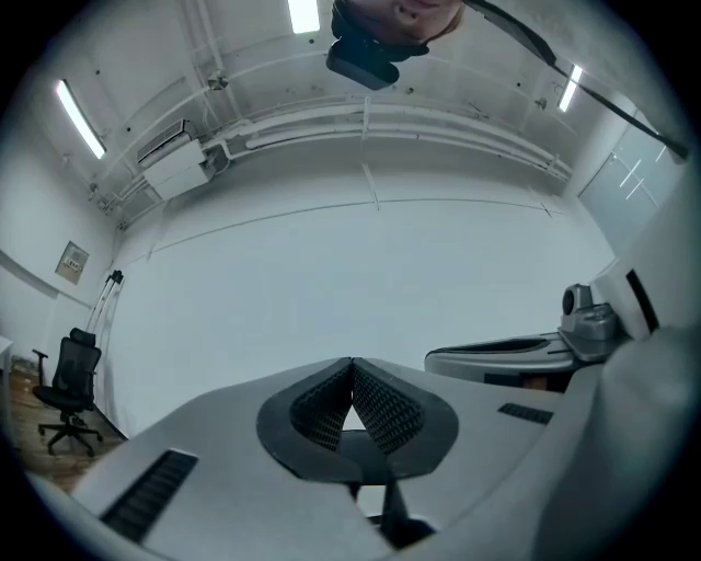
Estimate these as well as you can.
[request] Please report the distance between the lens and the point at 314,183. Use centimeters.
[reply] 147 cm, roughly.
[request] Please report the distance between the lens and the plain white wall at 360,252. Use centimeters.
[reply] 113 cm, roughly.
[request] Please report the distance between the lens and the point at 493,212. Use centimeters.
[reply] 134 cm, roughly.
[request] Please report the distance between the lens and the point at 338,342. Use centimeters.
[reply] 89 cm, roughly.
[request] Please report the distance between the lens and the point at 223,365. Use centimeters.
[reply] 82 cm, roughly.
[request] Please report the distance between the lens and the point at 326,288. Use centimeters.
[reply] 102 cm, roughly.
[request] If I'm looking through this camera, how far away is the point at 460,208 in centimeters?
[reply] About 133 cm from the camera.
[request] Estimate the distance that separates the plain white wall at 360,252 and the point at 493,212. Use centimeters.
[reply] Roughly 151 cm in a straight line.
